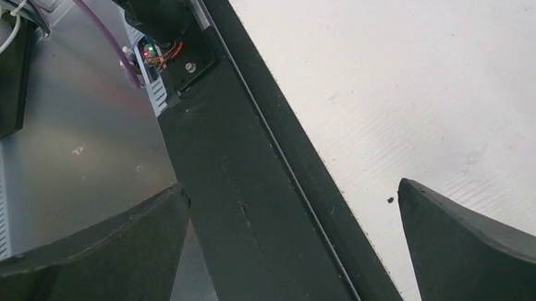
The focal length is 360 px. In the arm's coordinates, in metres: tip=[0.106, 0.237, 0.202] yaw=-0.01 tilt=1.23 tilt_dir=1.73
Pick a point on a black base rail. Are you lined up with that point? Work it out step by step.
Black base rail: pixel (268, 224)
Going straight down, the gripper lands at: (392, 225)
Error right in the image ≈ -0.124 m
Error up in the image ≈ 0.006 m
Image right, in the arm's axes = (cos(yaw), sin(yaw)) = (cos(-0.01), sin(-0.01)) = (1.000, -0.010)
Image up, in the arm's axes = (-sin(yaw), cos(yaw)) = (0.010, 1.000)
Move = error right × image right + error up × image up = -0.124 × (1.000, -0.010) + 0.006 × (0.010, 1.000) = (-0.124, 0.007) m
New position = tip + move = (0.106, 0.237) + (-0.124, 0.007) = (-0.018, 0.244) m
Distance to move = √((-0.124)² + 0.007²) = 0.124 m
Lined up (within 0.02 m)? 0.124 ≥ 0.02, so no
